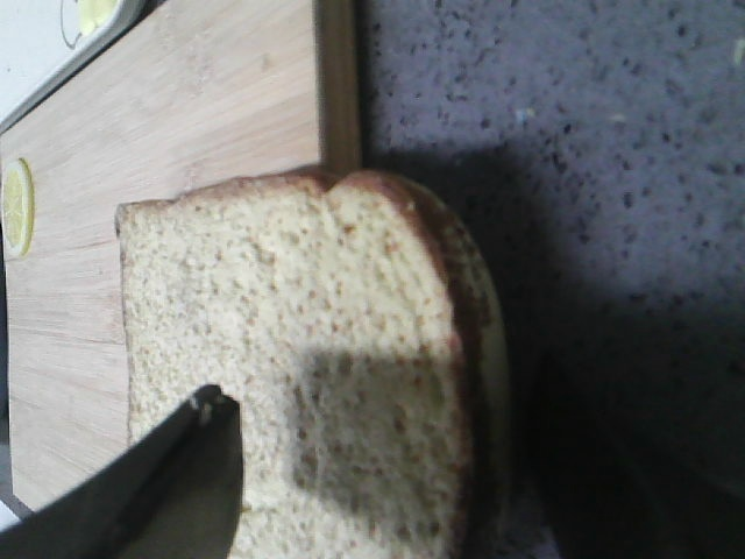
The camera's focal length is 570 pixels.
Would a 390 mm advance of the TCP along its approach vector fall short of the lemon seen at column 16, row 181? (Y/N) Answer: N
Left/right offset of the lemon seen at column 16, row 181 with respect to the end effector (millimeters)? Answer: left by 215
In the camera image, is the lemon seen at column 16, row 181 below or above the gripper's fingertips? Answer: above
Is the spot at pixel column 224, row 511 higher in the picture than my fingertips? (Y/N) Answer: N
